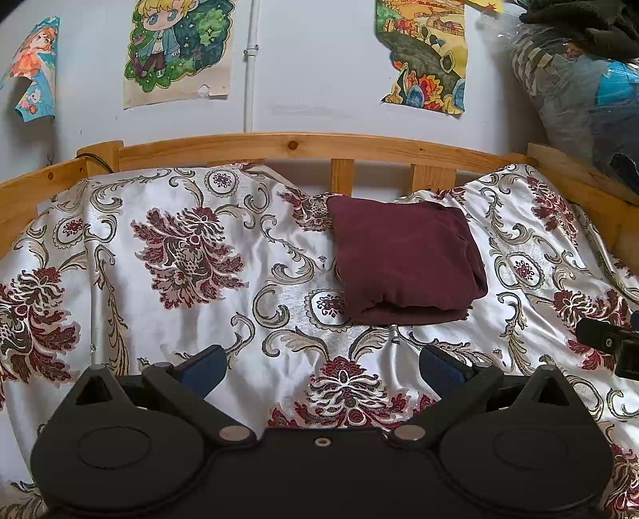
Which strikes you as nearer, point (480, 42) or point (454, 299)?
point (454, 299)

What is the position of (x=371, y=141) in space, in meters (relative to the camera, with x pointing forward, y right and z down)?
(0.589, 0.103, -0.286)

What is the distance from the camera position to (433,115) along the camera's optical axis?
2.126ft

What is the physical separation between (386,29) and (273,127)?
37.6 cm

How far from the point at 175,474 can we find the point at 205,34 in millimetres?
751

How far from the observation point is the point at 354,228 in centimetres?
43.6

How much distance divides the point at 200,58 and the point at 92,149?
12.16 inches

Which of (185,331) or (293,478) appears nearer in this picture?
(293,478)

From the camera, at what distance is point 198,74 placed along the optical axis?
509mm

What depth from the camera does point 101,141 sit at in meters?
0.517

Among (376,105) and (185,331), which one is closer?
(185,331)

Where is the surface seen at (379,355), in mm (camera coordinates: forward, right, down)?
(314, 62, 87)

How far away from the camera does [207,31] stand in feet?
1.515

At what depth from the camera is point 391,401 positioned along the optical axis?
10.43 inches

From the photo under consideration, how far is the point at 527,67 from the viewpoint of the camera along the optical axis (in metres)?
0.482

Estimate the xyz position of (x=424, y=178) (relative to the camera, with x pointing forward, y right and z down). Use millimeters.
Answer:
(647, 238, -227)

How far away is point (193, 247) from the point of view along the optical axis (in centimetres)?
37.5

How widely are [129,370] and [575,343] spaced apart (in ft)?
1.754

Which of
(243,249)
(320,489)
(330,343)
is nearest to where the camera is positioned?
(320,489)

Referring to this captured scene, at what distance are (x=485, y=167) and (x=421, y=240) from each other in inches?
17.09

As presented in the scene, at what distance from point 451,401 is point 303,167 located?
24.13 inches

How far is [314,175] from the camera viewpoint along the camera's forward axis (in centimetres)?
63.0

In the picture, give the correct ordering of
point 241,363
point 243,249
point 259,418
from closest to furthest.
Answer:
point 259,418
point 241,363
point 243,249
